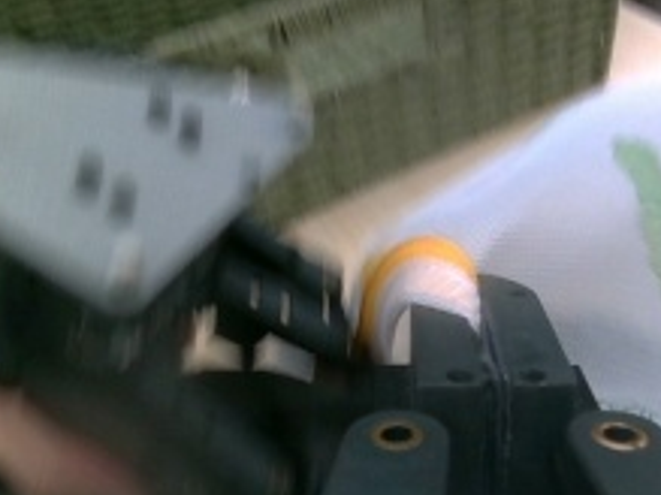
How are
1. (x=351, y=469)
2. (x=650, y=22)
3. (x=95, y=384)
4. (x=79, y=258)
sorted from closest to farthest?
1. (x=351, y=469)
2. (x=79, y=258)
3. (x=95, y=384)
4. (x=650, y=22)

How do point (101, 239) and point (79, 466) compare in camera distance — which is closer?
point (101, 239)

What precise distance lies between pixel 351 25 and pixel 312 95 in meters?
0.039

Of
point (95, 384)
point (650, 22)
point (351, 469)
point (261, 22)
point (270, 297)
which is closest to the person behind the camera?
point (351, 469)

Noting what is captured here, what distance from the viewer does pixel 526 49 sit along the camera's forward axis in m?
0.389

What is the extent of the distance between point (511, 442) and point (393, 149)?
31.9cm

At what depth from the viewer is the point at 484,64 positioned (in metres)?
0.381

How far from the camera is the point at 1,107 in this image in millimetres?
123

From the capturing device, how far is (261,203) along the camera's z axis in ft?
1.186

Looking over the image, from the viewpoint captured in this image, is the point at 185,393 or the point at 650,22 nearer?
the point at 185,393

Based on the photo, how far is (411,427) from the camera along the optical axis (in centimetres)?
7.2

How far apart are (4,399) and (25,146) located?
0.091 metres

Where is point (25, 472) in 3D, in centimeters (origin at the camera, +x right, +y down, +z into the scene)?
(-8.0, 6.0, 17.9)

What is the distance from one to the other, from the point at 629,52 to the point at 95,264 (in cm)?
45.5

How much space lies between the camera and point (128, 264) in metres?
0.120

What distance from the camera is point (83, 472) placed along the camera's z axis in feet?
0.577

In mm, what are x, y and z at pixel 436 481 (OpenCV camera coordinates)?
(10, 23, 62)

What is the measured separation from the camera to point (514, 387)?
7.6 centimetres

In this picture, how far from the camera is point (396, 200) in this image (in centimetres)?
38.5

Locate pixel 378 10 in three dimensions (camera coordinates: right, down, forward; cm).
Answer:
(2.5, -11.7, 33.2)

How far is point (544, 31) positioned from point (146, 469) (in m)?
0.337

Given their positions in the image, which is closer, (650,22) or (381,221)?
(381,221)

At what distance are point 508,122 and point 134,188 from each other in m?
0.334
